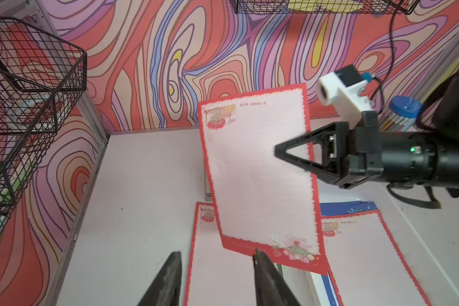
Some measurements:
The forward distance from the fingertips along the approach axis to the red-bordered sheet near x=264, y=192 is 17.0 cm.
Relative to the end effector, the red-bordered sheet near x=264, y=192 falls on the right.
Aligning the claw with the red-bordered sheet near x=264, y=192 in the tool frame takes 7.2 cm right and 9.1 cm down.
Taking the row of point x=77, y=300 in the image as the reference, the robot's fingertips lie above it.
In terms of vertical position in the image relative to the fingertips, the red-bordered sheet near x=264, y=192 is further up.
